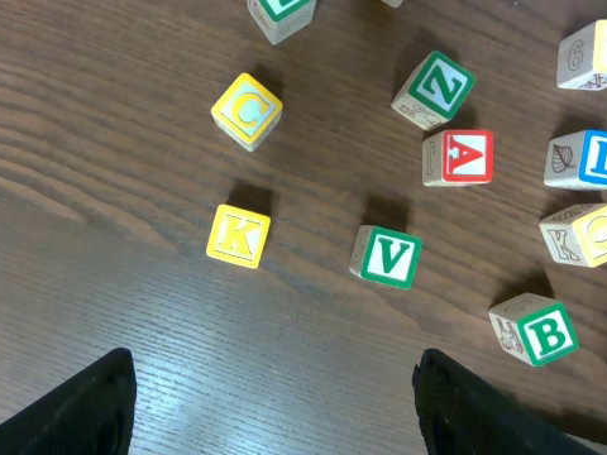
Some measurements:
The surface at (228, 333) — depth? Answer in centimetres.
25.7

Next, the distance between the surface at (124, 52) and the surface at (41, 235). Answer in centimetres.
12.6

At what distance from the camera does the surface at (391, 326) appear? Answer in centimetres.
26.7

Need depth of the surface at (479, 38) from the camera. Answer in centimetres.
27.0

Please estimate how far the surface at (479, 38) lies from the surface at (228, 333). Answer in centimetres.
24.7

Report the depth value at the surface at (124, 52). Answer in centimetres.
24.7

